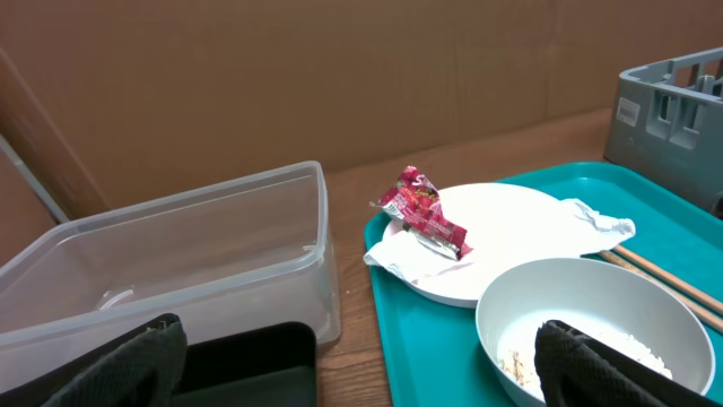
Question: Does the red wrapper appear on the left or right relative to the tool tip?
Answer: right

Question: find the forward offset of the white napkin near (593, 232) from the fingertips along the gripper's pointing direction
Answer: 19.2 centimeters

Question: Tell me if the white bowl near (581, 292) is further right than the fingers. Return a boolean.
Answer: true

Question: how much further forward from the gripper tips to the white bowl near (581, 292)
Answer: 13.4 centimeters

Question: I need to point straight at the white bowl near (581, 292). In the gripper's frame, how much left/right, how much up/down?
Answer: 15.5 centimeters right, 9.6 centimeters down

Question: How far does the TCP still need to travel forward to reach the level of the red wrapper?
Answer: 27.7 centimeters

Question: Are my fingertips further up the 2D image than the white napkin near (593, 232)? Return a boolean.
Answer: false

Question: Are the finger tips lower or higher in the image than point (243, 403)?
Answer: higher

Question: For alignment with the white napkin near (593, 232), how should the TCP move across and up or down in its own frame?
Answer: 19.2 centimeters right, 8.1 centimeters down

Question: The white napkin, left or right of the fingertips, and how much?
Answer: 19.2 centimeters right

